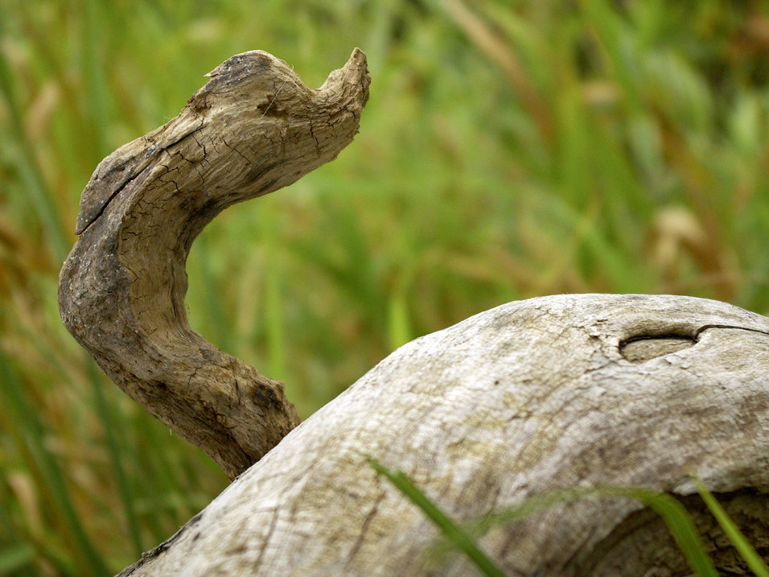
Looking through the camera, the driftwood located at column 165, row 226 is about 603 millimeters away.
